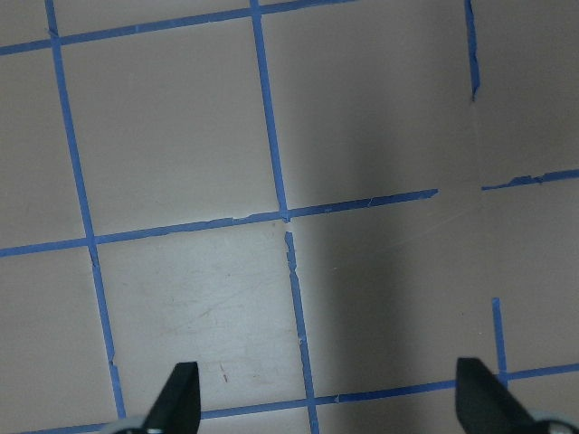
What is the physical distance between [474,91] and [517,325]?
28.8cm

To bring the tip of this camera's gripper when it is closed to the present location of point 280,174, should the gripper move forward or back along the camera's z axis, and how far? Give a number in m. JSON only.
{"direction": "forward", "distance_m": 0.344}

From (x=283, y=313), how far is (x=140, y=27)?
382 mm

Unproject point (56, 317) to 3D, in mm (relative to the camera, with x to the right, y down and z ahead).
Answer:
(-295, 124, 525)

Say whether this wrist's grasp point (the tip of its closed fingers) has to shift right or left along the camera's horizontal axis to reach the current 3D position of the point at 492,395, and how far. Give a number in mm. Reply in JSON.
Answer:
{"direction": "right", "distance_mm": 45}

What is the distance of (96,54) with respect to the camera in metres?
0.496

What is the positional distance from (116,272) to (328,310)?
0.875 ft

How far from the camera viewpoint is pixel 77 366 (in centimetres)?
53.0

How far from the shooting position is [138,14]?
19.34 inches

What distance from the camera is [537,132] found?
0.495m

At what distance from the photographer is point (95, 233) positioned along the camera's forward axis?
0.515 metres

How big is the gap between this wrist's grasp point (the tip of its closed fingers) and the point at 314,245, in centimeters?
35.2

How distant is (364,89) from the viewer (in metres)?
0.494

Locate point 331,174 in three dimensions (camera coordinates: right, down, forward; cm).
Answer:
(4.7, -5.2, 50.4)

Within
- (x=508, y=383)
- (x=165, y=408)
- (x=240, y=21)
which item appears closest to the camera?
(x=165, y=408)

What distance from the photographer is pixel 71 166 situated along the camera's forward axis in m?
0.508

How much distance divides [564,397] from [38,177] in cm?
70.6

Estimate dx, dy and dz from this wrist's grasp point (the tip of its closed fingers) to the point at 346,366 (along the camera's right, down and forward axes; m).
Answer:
(0.055, 0.127, 0.363)

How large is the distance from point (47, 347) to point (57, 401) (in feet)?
0.237

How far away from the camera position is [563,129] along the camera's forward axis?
494 mm

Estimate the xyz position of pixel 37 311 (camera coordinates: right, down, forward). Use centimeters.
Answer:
(-31.9, 11.6, 52.4)

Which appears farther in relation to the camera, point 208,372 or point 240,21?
point 208,372

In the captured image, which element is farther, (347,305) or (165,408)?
(347,305)

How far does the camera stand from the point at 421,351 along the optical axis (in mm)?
520

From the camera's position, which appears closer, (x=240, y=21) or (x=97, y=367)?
(x=240, y=21)

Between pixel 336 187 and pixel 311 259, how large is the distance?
93 mm

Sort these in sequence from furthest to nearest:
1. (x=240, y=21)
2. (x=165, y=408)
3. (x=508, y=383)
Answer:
(x=508, y=383) > (x=240, y=21) > (x=165, y=408)
